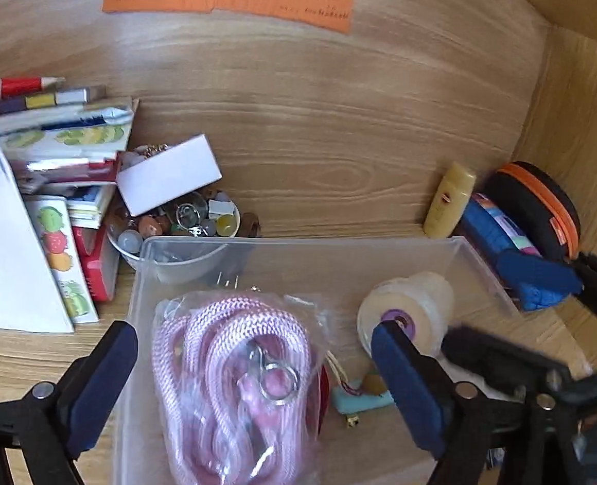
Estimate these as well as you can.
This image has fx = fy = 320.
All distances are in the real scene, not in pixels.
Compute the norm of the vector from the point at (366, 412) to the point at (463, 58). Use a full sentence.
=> A straight line from the point at (366, 412) to the point at (463, 58) would be 36.2 cm long.
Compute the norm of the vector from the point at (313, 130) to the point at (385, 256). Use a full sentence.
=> A straight line from the point at (313, 130) to the point at (385, 256) would be 13.9 cm long.
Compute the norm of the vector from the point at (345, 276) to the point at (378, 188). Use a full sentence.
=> A straight line from the point at (345, 276) to the point at (378, 188) would be 15.9 cm long.
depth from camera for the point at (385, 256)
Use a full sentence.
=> Relative to the camera, the point at (385, 256) sits at a depth of 23.7 cm.
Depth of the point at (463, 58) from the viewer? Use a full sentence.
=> The point at (463, 58) has a depth from the camera of 28.0 cm.
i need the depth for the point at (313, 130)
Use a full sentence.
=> The camera sees the point at (313, 130) at a depth of 29.1 cm.
